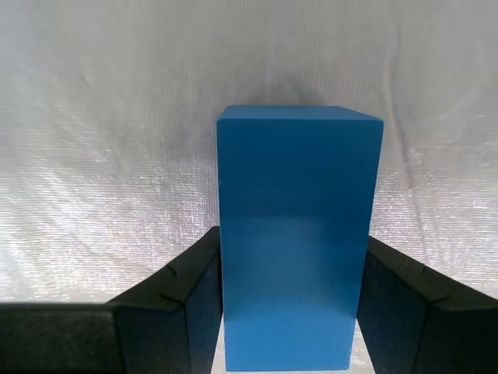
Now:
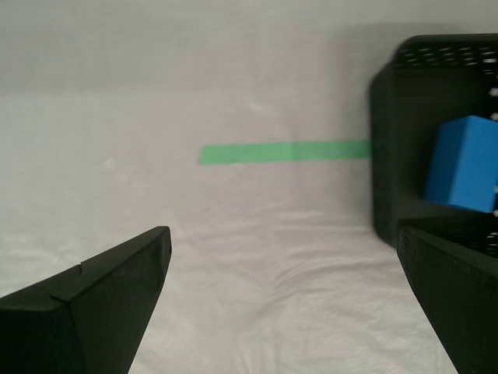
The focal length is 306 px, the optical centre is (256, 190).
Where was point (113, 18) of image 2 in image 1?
out of view
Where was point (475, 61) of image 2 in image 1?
out of view
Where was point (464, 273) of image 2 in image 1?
on the gripper
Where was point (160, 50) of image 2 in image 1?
out of view
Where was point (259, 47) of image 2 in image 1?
out of view
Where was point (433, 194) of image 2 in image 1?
out of view
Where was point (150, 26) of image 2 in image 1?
out of view
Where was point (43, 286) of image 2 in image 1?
on the gripper
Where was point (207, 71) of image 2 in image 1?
out of view
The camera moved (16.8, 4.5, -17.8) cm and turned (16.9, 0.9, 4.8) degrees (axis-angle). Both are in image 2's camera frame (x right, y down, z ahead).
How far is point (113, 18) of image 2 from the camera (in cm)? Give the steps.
In image 1: out of view, so can't triangulate
Estimated depth ≈ 29.7 cm
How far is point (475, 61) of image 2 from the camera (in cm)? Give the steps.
In image 1: out of view, so can't triangulate
Estimated depth ≈ 29.7 cm
